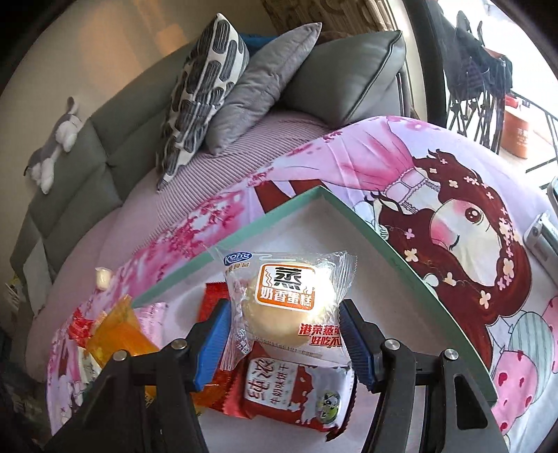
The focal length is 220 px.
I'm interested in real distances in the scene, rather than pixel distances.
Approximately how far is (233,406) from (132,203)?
0.643 meters

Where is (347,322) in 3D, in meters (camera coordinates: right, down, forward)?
(0.031, 0.037, 0.095)

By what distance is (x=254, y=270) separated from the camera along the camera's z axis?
0.403 feet

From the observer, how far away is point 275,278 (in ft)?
0.381

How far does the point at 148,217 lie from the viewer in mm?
397

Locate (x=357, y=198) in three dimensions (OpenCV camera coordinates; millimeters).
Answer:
(79, -51, 216)

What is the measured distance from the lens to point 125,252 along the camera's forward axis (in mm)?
366

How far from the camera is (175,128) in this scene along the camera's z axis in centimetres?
36.8

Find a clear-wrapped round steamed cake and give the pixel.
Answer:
(289, 307)

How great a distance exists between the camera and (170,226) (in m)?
0.329

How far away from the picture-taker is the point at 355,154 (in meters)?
0.266

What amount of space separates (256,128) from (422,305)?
47.1 cm

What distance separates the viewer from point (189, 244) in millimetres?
273

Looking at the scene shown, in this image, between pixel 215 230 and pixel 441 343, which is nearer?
pixel 441 343

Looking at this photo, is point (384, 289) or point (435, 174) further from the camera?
point (435, 174)

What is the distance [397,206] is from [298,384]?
179mm

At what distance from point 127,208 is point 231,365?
0.673 m

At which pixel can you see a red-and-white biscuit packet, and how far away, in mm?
[296,393], 103 mm

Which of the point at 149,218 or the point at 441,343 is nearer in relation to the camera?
the point at 441,343
